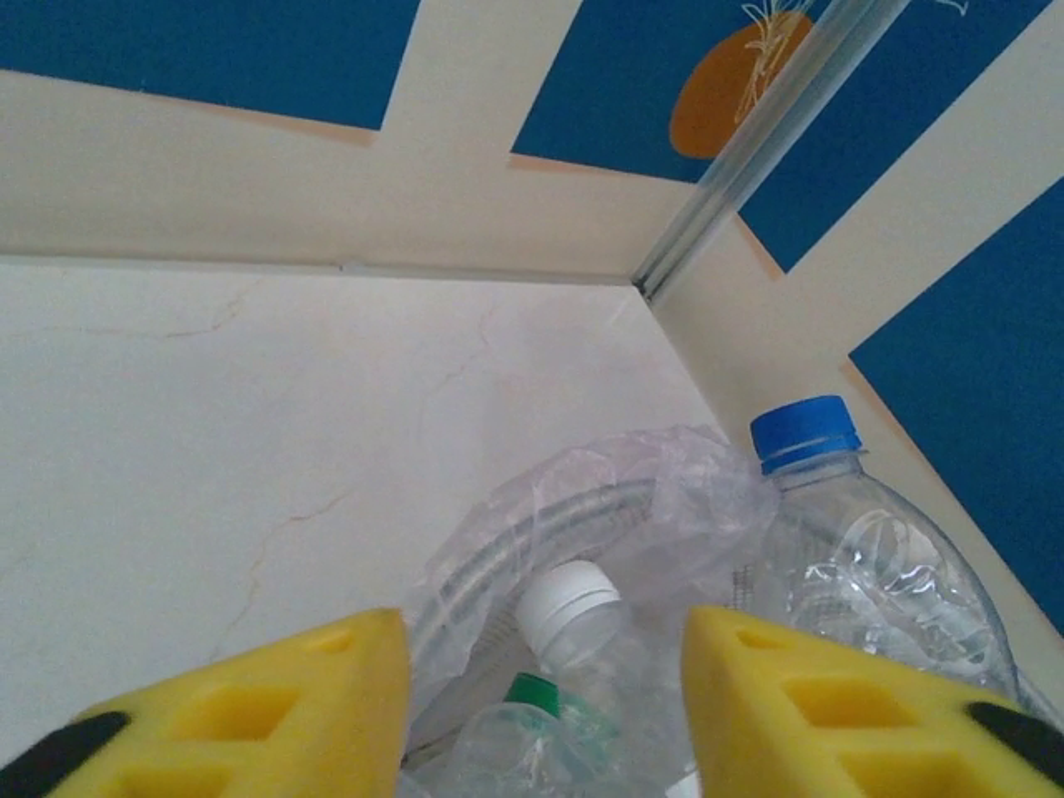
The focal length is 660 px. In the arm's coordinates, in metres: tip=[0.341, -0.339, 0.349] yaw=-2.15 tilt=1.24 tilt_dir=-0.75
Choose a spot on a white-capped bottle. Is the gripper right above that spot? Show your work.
White-capped bottle: pixel (574, 607)
Spot straight below the gripper: below the picture
Offset right in the picture ~ 0.052 m
Offset up in the picture ~ 0.051 m
Picture right, in the arm's axes = (cos(yaw), sin(yaw)) = (cos(-2.15), sin(-2.15)) = (-0.547, -0.837)
Picture up, in the arm's axes = (-sin(yaw), cos(yaw)) = (0.837, -0.547)
Move = offset right * picture right + offset up * picture up = 0.052 * (-0.547, -0.837) + 0.051 * (0.837, -0.547) = (0.014, -0.071) m
Target = tip + move = (0.341, -0.339) + (0.014, -0.071) = (0.355, -0.410) m
Length of the move = sqrt(0.014**2 + (-0.071)**2) = 0.072 m
Lined up (within 0.02 m)? 0.072 >= 0.02, so no
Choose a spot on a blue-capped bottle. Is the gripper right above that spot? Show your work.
Blue-capped bottle: pixel (848, 549)
Spot straight below the gripper: below the picture
Offset right in the picture ~ 0.118 m
Offset up in the picture ~ 0.062 m
Picture right, in the arm's axes = (cos(yaw), sin(yaw)) = (cos(-2.15), sin(-2.15)) = (-0.547, -0.837)
Picture up, in the arm's axes = (-sin(yaw), cos(yaw)) = (0.837, -0.547)
Move = offset right * picture right + offset up * picture up = 0.118 * (-0.547, -0.837) + 0.062 * (0.837, -0.547) = (-0.013, -0.133) m
Target = tip + move = (0.341, -0.339) + (-0.013, -0.133) = (0.328, -0.472) m
Length of the move = sqrt((-0.013)**2 + (-0.133)**2) = 0.134 m
Lined up (within 0.02 m)? 0.134 >= 0.02, so no
